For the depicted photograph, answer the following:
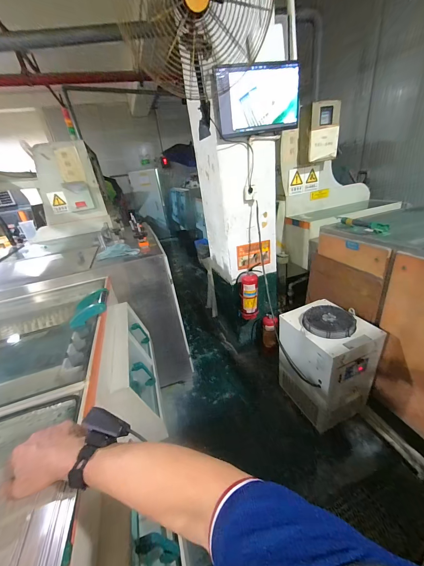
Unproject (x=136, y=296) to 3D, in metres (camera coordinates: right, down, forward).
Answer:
(-0.503, 0.104, 1.590)

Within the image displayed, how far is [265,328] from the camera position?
2.138 meters

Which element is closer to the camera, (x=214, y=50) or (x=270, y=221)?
(x=214, y=50)

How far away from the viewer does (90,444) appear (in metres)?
0.350

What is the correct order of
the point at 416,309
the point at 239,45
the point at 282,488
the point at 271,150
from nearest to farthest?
the point at 282,488, the point at 416,309, the point at 239,45, the point at 271,150

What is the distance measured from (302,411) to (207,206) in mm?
1754

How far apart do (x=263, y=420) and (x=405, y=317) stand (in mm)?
1151

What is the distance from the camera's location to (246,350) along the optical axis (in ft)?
7.448

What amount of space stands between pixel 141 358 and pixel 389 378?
1.506 m

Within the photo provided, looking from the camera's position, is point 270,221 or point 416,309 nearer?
point 416,309

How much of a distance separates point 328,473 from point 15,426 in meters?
1.600

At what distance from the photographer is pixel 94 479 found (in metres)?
0.314

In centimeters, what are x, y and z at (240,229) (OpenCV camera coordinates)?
(22.2, -39.4, 184.1)

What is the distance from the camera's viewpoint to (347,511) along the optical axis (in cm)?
117.2

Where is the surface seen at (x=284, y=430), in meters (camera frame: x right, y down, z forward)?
(0.509, 1.047, 1.575)

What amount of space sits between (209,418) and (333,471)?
2.929ft

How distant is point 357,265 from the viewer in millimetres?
1476

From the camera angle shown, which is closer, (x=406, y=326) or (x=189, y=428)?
(x=406, y=326)

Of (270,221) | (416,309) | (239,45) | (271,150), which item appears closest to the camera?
(416,309)

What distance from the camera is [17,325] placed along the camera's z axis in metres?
1.286

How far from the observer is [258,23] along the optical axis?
1.246 metres

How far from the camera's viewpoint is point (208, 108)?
5.105 feet

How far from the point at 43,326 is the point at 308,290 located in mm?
1879
